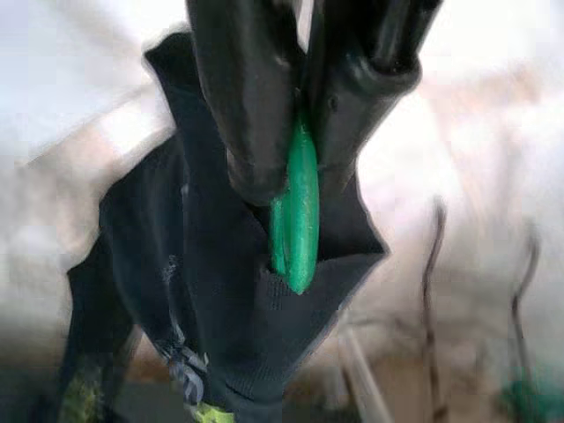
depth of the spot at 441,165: 39.0 inches.
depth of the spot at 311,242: 3.3 inches.
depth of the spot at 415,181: 40.0 inches.
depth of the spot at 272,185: 3.2 inches.
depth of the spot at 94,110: 32.1 inches.
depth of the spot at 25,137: 33.1 inches.
